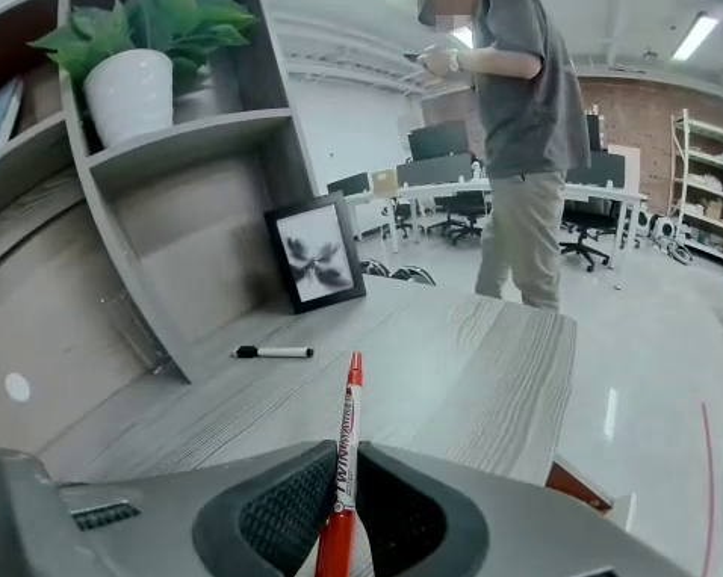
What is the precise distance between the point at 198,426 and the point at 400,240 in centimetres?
340.1

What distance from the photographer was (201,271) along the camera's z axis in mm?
329

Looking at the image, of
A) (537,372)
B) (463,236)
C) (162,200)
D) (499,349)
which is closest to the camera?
(537,372)

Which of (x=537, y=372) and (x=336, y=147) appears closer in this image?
(x=537, y=372)

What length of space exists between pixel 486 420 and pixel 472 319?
128 mm

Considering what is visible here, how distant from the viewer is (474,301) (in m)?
0.274

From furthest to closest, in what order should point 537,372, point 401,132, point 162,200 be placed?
point 401,132
point 162,200
point 537,372

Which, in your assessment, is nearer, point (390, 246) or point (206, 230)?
point (206, 230)

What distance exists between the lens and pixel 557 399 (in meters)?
0.129

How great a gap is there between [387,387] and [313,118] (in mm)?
3896

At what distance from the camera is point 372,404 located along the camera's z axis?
16.5cm

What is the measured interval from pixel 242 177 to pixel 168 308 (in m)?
0.249

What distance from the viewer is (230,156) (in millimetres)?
328

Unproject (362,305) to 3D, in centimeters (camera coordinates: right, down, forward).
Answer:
(0.1, 2.4, 31.7)

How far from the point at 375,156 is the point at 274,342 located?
4210 mm

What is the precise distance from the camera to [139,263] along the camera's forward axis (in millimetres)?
257

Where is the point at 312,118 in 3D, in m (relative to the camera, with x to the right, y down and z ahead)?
(-0.676, -2.507, 2.990)

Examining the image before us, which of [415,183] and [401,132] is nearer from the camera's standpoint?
[415,183]

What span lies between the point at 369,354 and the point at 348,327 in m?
0.062

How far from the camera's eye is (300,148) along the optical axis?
286 millimetres

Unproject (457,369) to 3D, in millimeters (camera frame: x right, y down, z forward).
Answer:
(84, 68, 181)

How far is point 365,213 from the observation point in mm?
3781

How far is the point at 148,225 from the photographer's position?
26.2 centimetres
